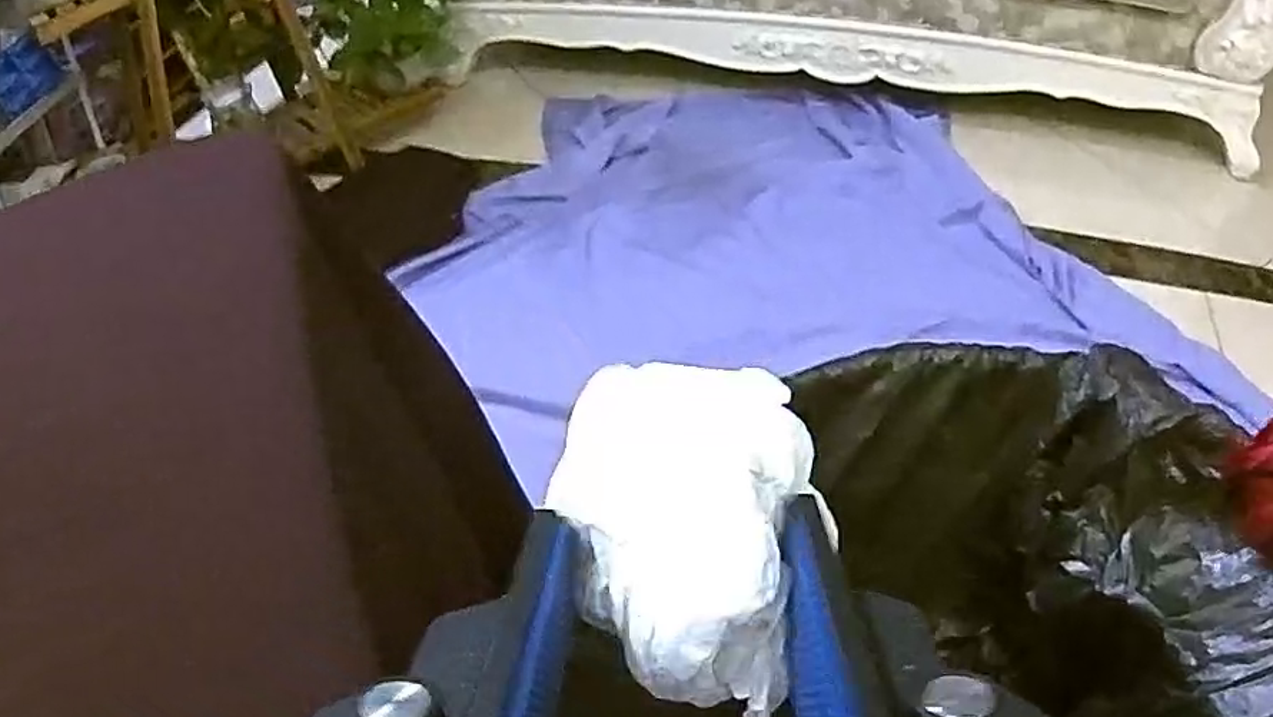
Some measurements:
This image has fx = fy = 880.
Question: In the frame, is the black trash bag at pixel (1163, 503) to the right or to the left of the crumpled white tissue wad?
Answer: Right.

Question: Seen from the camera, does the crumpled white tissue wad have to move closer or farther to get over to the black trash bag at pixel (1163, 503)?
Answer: Farther.

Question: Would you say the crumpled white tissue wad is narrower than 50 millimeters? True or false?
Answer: True.

